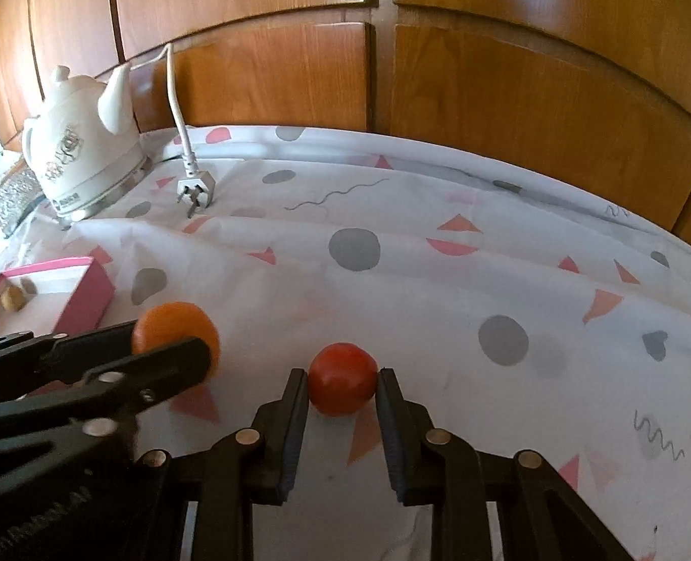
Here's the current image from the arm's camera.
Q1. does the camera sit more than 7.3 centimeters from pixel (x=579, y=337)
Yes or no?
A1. yes

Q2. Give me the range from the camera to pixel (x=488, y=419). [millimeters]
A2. 123 millimeters

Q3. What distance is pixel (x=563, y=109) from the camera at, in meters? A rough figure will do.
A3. 0.20 meters

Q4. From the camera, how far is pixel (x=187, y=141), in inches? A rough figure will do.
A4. 8 inches

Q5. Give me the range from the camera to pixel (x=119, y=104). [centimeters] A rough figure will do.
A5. 23 centimeters

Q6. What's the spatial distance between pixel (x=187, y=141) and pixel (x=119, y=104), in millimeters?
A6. 138 millimeters

